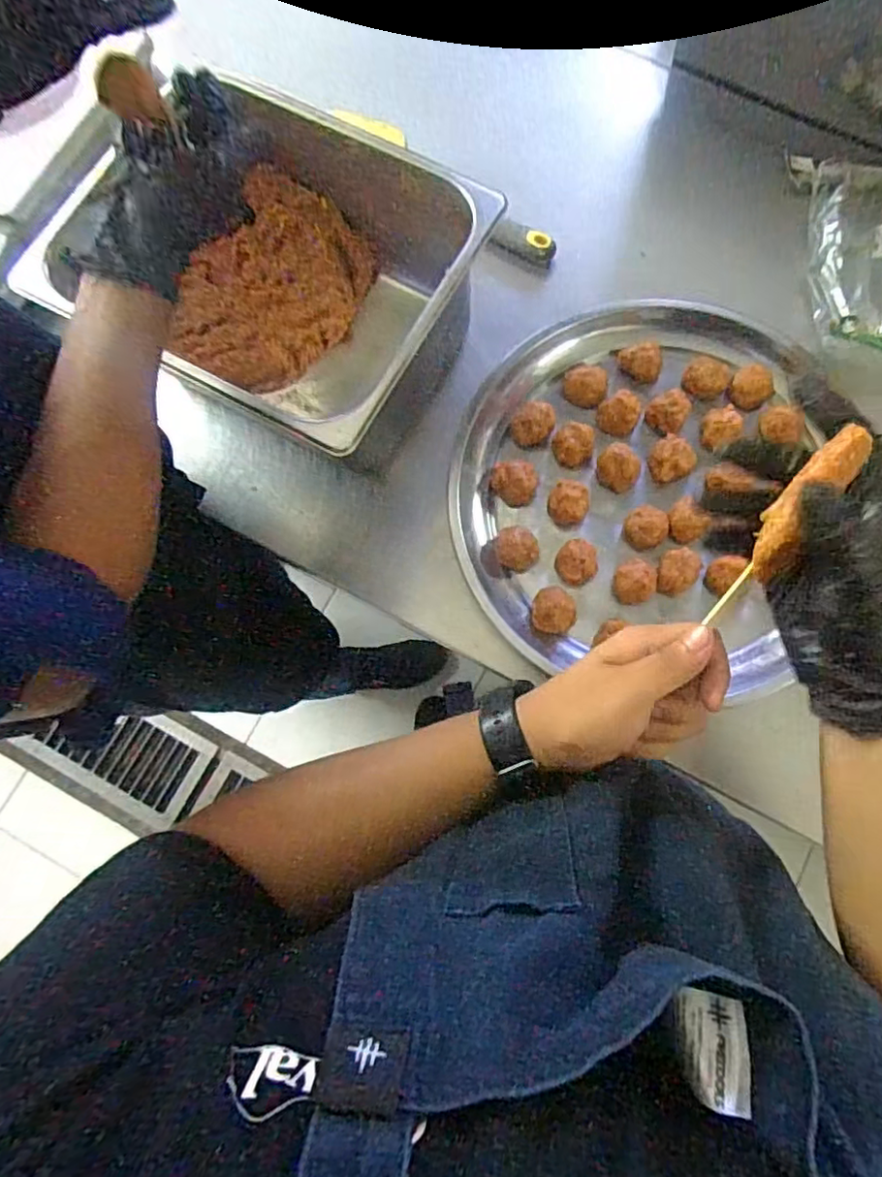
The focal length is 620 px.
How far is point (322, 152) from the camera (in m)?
0.493
